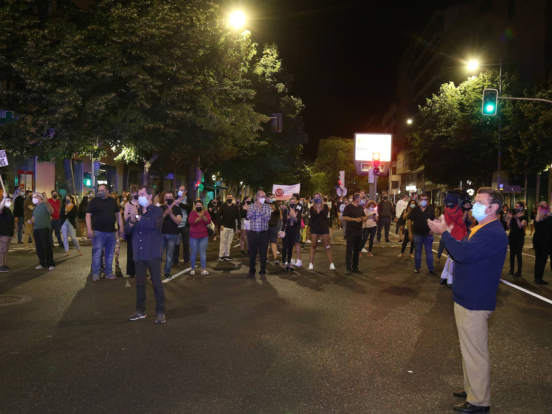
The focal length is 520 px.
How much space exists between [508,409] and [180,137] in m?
19.4

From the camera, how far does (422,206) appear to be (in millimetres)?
12760

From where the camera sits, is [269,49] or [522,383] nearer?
[522,383]

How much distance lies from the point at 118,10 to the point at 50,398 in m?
17.2

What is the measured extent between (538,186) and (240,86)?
22268mm

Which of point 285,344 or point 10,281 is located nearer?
point 285,344

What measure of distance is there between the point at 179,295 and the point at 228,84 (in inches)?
567

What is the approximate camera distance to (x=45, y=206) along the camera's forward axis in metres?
12.0

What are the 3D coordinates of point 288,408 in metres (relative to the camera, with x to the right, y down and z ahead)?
(0.10, 1.64, 4.25)

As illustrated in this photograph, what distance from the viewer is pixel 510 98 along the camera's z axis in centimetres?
2062

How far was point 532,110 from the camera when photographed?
28.8 metres

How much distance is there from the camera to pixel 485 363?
424 cm

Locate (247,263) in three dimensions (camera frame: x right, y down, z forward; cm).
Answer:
(-79, 155, 1434)

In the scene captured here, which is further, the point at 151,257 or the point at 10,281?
the point at 10,281

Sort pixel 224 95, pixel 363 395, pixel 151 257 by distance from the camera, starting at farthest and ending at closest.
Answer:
pixel 224 95, pixel 151 257, pixel 363 395

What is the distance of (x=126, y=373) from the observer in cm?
508

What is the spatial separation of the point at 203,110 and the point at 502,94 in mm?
24177

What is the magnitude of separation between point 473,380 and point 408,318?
11.0ft

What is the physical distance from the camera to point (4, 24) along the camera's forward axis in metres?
18.5

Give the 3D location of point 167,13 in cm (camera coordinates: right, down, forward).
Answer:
(-393, -698, 1893)

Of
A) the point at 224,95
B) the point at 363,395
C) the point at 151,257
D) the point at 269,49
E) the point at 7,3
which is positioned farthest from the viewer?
the point at 269,49

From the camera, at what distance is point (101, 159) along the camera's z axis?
3131 cm

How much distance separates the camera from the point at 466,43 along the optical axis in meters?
53.7
